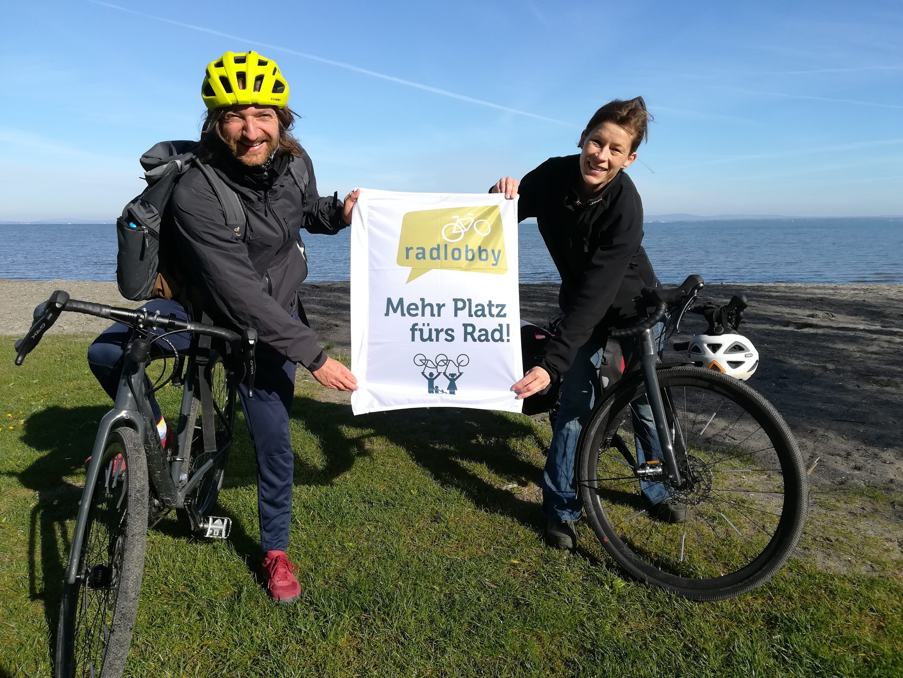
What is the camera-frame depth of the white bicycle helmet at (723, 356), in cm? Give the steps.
Edge pixels: (689, 340), (758, 364)
Physical size parallel to the image plane ≈ 40.1 cm
Size in pixels = sqrt((758 - 689)^2 + (364 - 340)^2) = 73 px
Focal length ≈ 630 px
Distance from the camera = focal length * physical size / size in pixels = 630 * 40.1 / 73 = 346.1 cm
